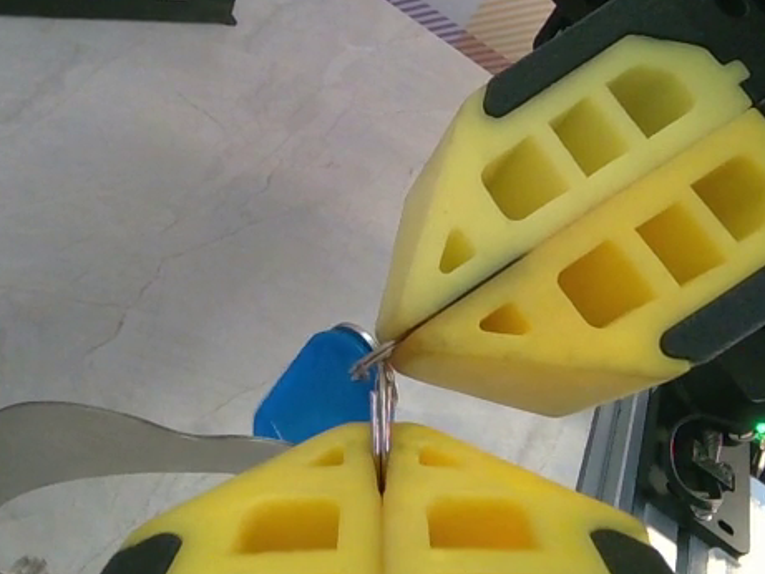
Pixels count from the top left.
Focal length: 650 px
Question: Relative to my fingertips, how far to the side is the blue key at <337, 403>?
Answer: left 0.8 centimetres

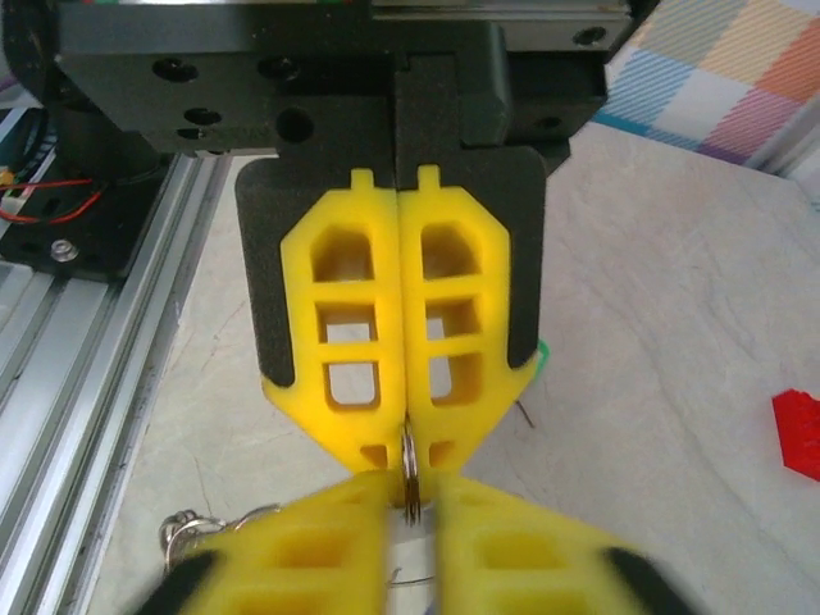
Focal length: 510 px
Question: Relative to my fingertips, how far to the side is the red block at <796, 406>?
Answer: right 30.7 centimetres

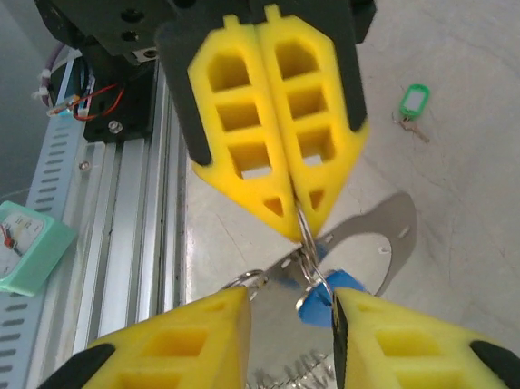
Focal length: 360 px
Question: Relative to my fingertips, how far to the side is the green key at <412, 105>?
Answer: right 12.4 centimetres

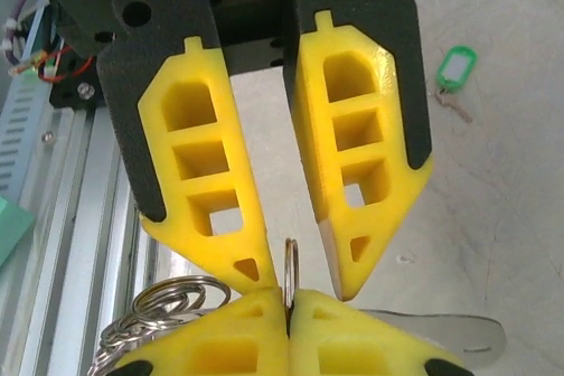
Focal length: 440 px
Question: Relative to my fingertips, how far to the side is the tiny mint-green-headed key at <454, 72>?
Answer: right 13.4 centimetres

